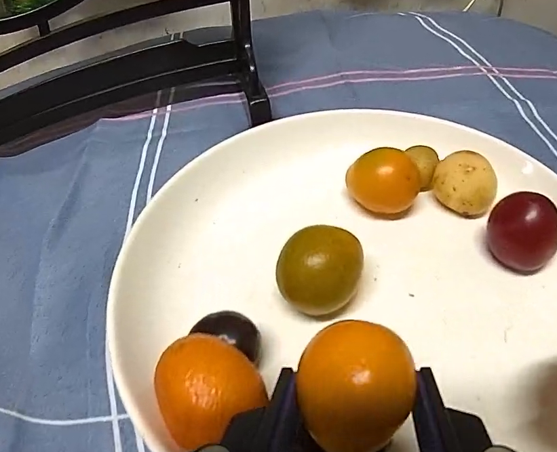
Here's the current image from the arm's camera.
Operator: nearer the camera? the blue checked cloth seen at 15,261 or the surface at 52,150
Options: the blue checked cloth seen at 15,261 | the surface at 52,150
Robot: the blue checked cloth seen at 15,261
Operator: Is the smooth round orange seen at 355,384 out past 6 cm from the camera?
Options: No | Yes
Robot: Yes
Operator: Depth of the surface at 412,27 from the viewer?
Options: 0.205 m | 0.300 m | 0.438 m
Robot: 0.438 m
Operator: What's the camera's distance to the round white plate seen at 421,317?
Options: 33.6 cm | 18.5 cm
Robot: 18.5 cm
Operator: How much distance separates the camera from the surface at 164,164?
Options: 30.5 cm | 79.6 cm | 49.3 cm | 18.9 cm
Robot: 30.5 cm
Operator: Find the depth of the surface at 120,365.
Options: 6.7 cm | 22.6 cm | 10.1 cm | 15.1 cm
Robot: 15.1 cm
